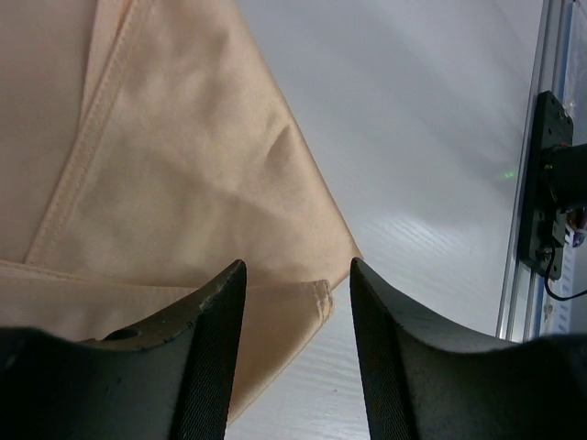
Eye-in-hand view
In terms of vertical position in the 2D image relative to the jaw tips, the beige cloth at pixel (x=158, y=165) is further up.
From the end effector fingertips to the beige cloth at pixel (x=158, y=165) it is 76 mm.
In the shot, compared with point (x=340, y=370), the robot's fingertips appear higher.
